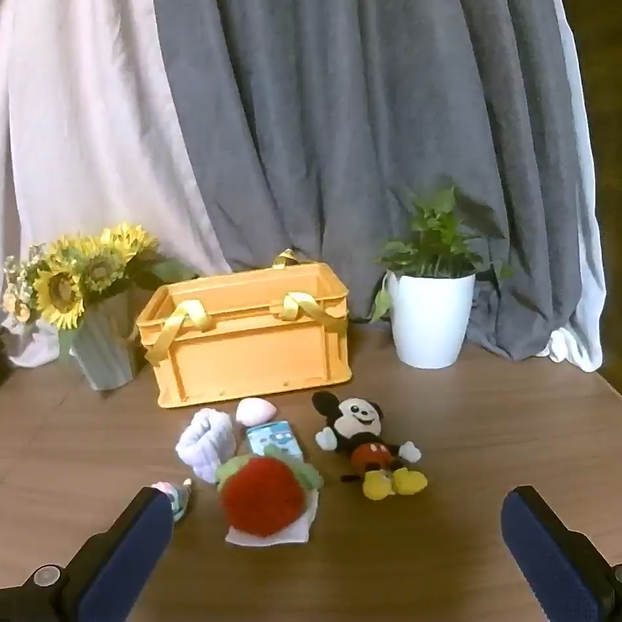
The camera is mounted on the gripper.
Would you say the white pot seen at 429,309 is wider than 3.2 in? Yep.
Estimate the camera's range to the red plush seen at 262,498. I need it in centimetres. 34.3 cm.
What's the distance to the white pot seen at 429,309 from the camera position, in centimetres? 57.1 cm.
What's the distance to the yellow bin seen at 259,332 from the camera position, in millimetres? 533 mm.
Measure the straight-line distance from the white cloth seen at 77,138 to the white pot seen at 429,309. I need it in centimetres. 68.9 cm.
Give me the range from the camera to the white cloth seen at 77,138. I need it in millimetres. 526 mm.
